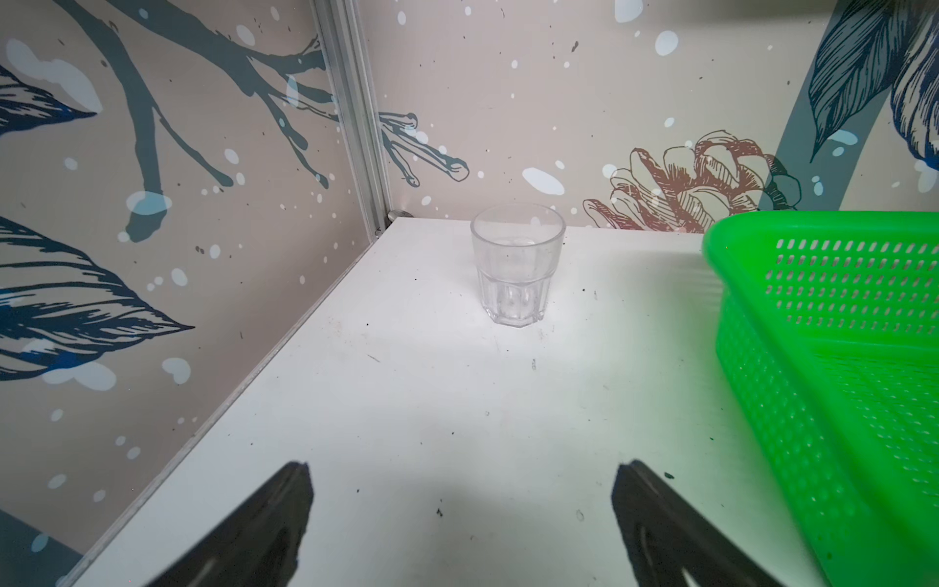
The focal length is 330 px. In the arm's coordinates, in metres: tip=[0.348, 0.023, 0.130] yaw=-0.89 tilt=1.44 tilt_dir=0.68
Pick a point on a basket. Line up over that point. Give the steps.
Basket: at (829, 310)
Spot straight below the gripper: below the picture
Offset right in the picture ≈ 0.287 m
Offset up in the picture ≈ 0.152 m
Picture right, in the arm's axes = (cos(yaw), sin(yaw)) = (cos(-0.89), sin(-0.89)) = (0.629, -0.777)
Picture up, in the arm's axes = (-sin(yaw), cos(yaw)) = (0.777, 0.629)
Move = offset right × picture right + offset up × picture up = 0.287 × (0.629, -0.777) + 0.152 × (0.777, 0.629) = (0.299, -0.127) m
New position = tip + move = (0.348, 0.023) + (0.299, -0.127) = (0.647, -0.104) m
Distance to move = √(0.299² + (-0.127)²) = 0.325 m
Lined up before moving (within 0.02 m)? 0.325 ≥ 0.02, so no
